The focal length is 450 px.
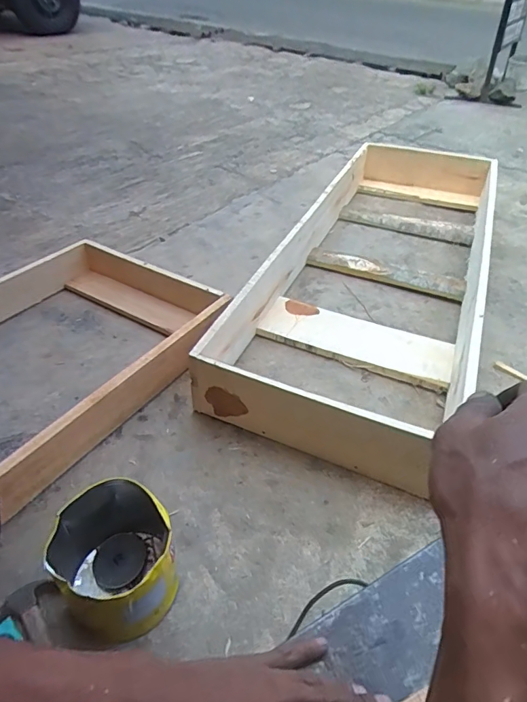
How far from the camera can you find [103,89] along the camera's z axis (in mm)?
2410

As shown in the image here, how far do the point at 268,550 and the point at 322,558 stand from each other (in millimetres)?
83

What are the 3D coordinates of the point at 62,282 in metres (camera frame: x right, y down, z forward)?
(-0.498, -0.171, 1.114)

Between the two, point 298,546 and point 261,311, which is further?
point 261,311

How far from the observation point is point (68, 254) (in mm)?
1119

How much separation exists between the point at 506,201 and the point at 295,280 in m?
0.963

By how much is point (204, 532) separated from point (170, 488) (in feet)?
0.313

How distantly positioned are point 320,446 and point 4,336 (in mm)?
745

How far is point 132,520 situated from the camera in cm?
66.9

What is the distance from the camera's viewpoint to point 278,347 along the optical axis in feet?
3.394

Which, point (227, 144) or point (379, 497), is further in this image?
point (227, 144)

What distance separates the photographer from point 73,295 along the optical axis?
3.712ft

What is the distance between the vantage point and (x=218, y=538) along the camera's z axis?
70.5cm

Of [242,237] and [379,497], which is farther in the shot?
[242,237]

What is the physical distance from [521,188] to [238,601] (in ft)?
5.894

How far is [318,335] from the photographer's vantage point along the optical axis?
1.051 metres

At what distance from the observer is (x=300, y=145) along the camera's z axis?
201.6 cm

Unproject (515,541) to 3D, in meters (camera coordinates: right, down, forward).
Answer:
(0.101, 0.077, 0.180)

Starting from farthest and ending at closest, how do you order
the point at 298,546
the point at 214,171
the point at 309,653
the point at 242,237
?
1. the point at 214,171
2. the point at 242,237
3. the point at 298,546
4. the point at 309,653

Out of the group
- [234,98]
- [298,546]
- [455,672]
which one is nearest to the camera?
[455,672]

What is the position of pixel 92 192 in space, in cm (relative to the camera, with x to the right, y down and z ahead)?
(-58.8, -54.3, 153.7)

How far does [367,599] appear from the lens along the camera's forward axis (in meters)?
0.426

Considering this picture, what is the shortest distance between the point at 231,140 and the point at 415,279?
125.9cm
